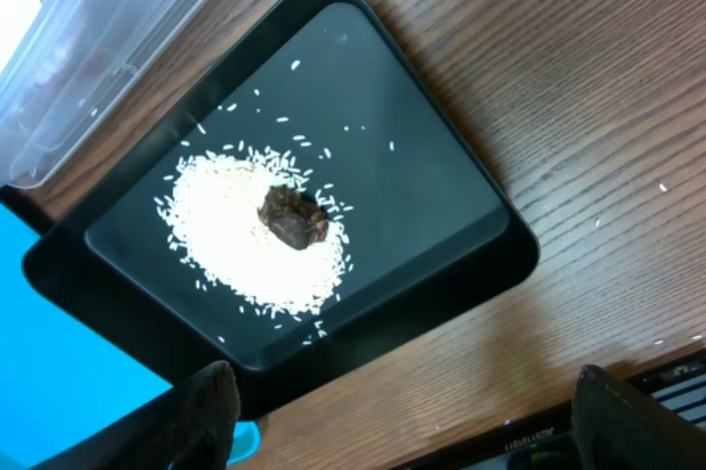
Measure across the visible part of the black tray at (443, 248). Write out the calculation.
Real size ≈ 19.9 cm
Opposite edges: (169, 114), (399, 344)
Size in pixels = √((399 - 169)² + (344 - 114)²) = 325 px
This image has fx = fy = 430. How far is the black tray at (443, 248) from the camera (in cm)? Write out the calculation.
Depth = focal length × real size / size in pixels = 430 × 19.9 / 325 = 26.3 cm
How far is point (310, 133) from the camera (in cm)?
24.8
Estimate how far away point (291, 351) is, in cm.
34.2
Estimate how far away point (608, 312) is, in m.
0.308
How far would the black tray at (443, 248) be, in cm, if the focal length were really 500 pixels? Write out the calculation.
Depth = focal length × real size / size in pixels = 500 × 19.9 / 325 = 30.6 cm
